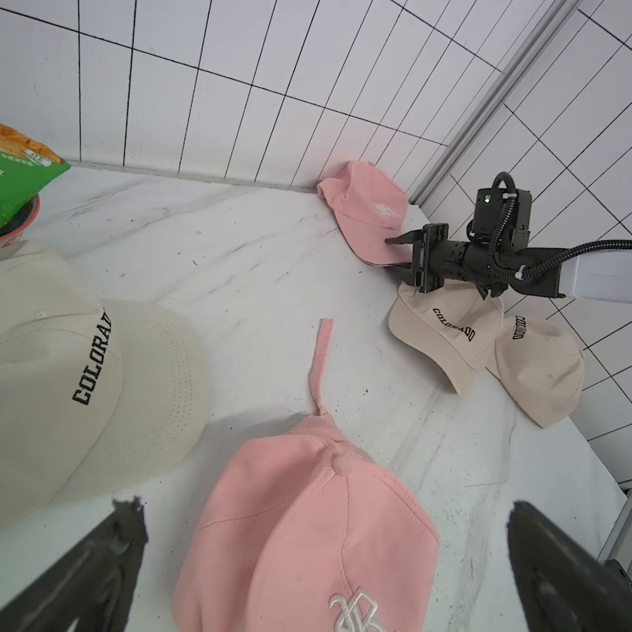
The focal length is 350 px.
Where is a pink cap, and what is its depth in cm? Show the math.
Location: (367, 196)
Edges: (344, 163), (402, 263)
Size in the image = √((402 − 344)² + (263 − 163)²) = 116 px
Physical size ≈ 21.6 cm
Distance from the camera = focal length × physical size ÷ size in the image = 350 × 21.6 ÷ 116 = 65.2 cm
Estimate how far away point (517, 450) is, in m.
0.56
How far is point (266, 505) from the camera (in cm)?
27.0
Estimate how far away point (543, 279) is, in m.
0.43
